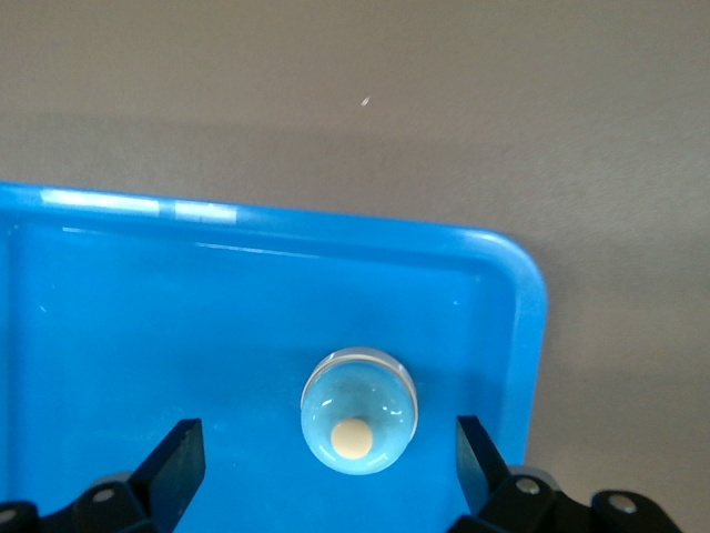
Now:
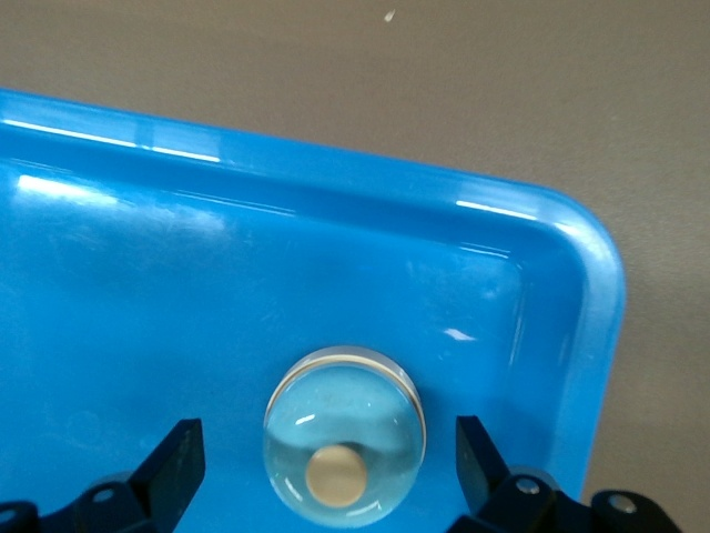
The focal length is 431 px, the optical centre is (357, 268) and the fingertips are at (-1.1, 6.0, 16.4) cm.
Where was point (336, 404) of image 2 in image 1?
[348, 390]
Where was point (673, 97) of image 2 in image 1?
[585, 142]
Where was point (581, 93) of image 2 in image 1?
[515, 145]
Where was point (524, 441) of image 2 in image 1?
[486, 400]
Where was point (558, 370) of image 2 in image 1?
[503, 353]
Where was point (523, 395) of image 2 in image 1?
[483, 369]
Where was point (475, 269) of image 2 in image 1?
[442, 283]
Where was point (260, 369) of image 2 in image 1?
[295, 367]
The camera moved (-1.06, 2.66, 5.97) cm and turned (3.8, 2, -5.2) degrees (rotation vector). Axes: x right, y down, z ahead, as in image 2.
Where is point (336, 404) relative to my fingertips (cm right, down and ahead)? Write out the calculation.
Match in image 1: (348, 390)
Lens distortion: small
Corrected for the turn = (348, 390) rotated by (-3.8, -2, 5.2) degrees = (320, 420)
Shift in x = 320 - 336 = -16 px
Pixels from centre = 320 - 357 = -37 px
Depth = (focal length * move right - pixels from centre * move ahead) / shift = (431 * (-1.06) - (-37) * 5.97) / (-16) = (-456.86 - (-220.89)) / (-16) = -235.97 / (-16) = 14.7 cm
Right of the camera = (x - centre x) * depth / focal length = (336 - 357) * 14.7 / 431 = -0.7 cm
Down from the camera = (y - centre y) * depth / focal length = (404 - 268) * 14.7 / 431 = 4.6 cm
Offset = (right, down, depth) - fingertips = (-0.7, 4.6, 14.7) - (-1.1, 6.0, 16.4) = (0.4, -1.4, -1.7) cm
Between the fingers? maybe
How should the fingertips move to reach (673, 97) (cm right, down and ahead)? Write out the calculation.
Match in image 1: (585, 142)
Lens distortion: small
Corrected for the turn = (585, 142) rotated by (-3.8, -2, 5.2) degrees = (572, 194)
Shift in x = 572 - 673 = -101 px
Pixels from centre = 572 - 357 = 215 px
Depth = (focal length * move right - pixels from centre * move ahead) / shift = (431 * (-1.06) - 215 * 5.97) / (-101) = (-456.86 - 1283.55) / (-101) = -1740.41 / (-101) = 17.2 cm
Right of the camera: about 12.8 cm
Down from the camera: about -6.9 cm
Offset = (right, down, depth) - fingertips = (12.8, -6.9, 17.2) - (-1.1, 6.0, 16.4) = (13.9, -12.9, 0.8) cm
Between the fingers? no
